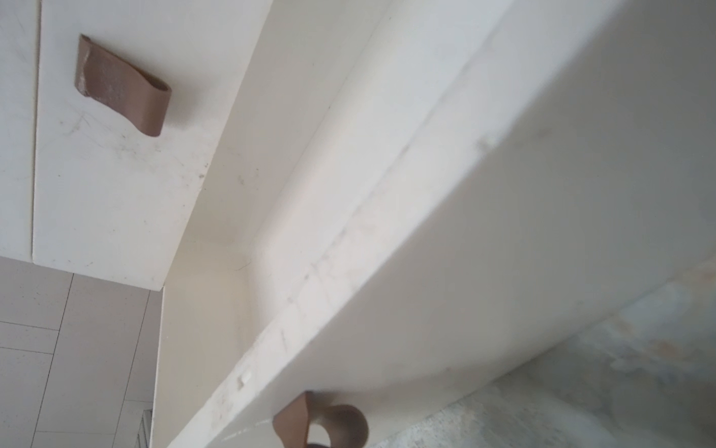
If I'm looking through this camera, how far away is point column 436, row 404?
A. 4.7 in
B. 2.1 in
A.

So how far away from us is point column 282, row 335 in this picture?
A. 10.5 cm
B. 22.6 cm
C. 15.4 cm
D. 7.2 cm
D.

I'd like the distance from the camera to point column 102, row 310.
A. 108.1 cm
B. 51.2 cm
B.

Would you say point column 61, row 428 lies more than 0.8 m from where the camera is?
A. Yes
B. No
B.

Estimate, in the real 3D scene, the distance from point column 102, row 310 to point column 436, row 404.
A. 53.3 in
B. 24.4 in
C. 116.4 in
B.

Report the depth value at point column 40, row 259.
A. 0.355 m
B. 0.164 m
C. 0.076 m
B.

